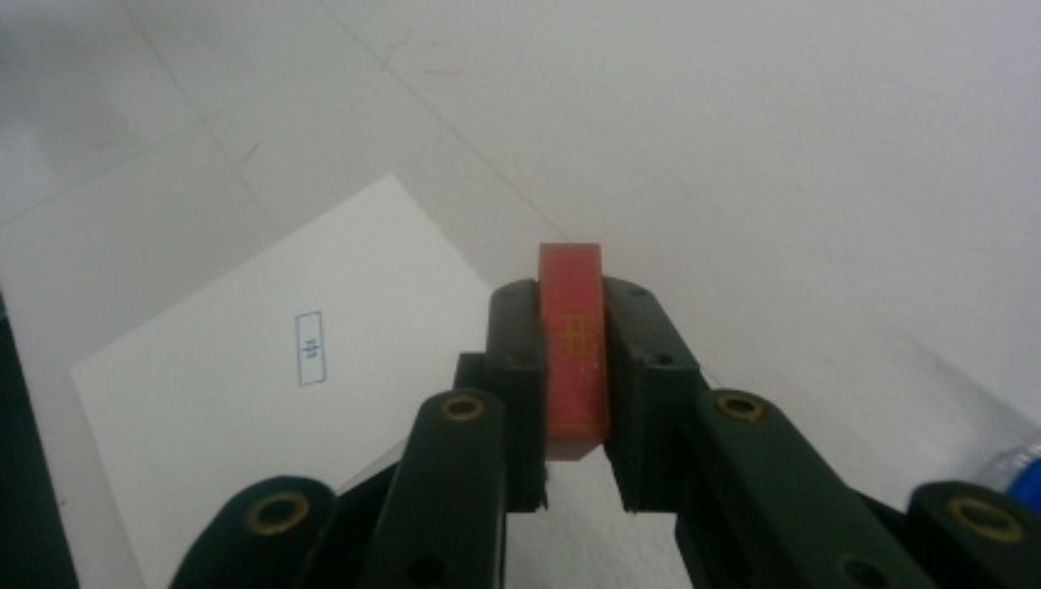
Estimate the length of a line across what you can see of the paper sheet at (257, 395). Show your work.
Physical size ≈ 14.5 cm
Edges: (110, 485), (467, 268)
Size in pixels = √((467 - 110)² + (485 - 268)²) = 418 px
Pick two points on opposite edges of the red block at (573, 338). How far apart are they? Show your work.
Physical size ≈ 4.1 cm
Edges: (569, 242), (579, 458)
Size in pixels = √((579 - 569)² + (458 - 242)²) = 216 px
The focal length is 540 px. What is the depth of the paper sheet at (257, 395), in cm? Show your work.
Distance = focal length · physical size / size in pixels = 540 · 14.5 / 418 = 18.7 cm
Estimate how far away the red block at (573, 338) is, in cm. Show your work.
Distance = focal length · physical size / size in pixels = 540 · 4.1 / 216 = 10.2 cm
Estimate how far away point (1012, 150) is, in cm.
21.7
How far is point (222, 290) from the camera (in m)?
0.217
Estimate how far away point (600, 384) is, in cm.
8.8
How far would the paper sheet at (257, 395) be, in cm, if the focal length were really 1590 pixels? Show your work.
Distance = focal length · physical size / size in pixels = 1590 · 14.5 / 418 = 55.2 cm
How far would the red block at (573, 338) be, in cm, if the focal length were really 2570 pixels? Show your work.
Distance = focal length · physical size / size in pixels = 2570 · 4.1 / 216 = 48.8 cm
